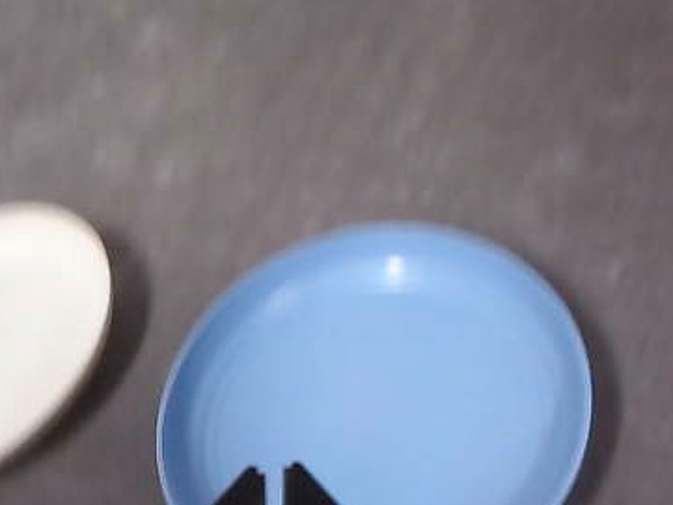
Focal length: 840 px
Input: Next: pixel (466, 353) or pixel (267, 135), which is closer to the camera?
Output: pixel (466, 353)
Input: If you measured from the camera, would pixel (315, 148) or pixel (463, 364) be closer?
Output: pixel (463, 364)
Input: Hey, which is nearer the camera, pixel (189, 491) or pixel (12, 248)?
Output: pixel (189, 491)
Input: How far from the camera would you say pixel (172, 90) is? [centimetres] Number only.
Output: 60.0
